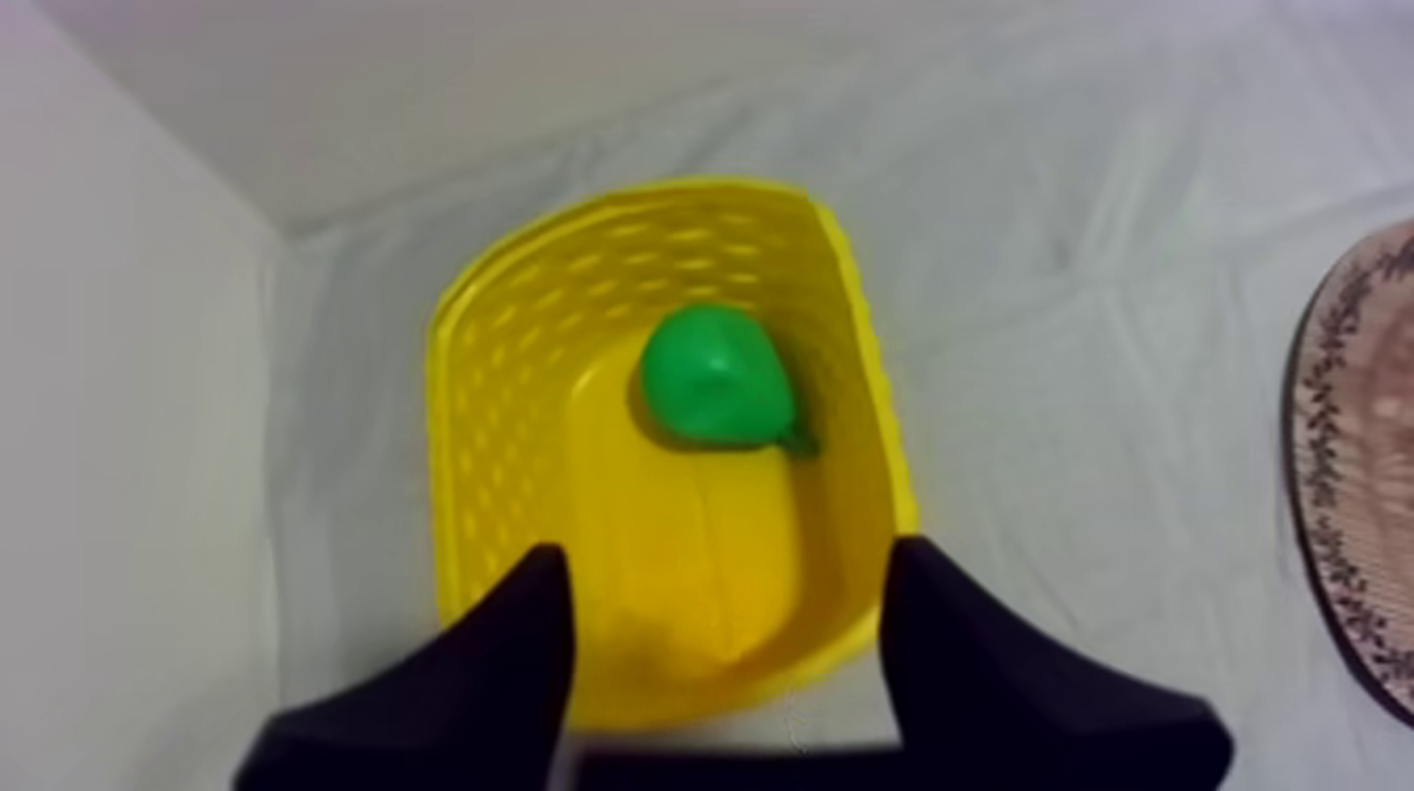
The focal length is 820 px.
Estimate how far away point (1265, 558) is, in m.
0.345
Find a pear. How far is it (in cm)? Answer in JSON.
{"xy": [716, 375], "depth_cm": 39.8}
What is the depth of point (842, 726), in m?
0.372
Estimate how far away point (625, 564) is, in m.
0.426
